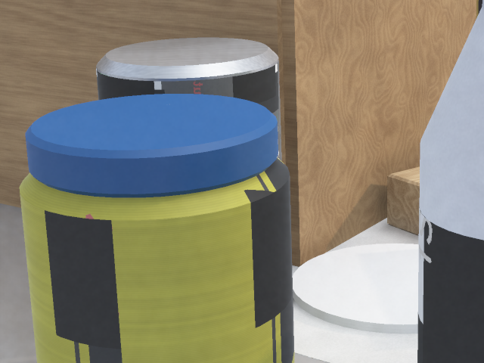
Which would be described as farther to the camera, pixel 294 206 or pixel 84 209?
pixel 294 206

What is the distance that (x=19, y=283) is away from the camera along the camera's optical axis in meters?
0.499

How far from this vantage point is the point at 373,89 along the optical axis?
1.766 ft

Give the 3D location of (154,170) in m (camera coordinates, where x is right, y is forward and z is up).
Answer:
(-0.026, 0.319, 0.003)

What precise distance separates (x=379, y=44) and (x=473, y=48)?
28.8 cm

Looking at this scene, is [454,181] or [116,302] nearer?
[454,181]

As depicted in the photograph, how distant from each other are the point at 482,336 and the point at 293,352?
12.9 centimetres

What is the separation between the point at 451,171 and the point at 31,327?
0.829ft

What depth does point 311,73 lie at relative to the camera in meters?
0.489

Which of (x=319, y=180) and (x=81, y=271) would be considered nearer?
(x=81, y=271)

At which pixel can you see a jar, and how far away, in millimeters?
[159,232], 321 millimeters

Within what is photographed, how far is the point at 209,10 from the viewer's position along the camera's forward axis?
0.494m

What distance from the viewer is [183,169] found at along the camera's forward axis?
0.320 metres

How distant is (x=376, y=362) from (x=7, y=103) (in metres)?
0.281

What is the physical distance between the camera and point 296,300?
465 millimetres

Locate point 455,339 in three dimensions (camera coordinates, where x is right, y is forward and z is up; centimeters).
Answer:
(5.1, 25.8, -3.8)

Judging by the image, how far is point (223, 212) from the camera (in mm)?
326

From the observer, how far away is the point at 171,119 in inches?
13.99
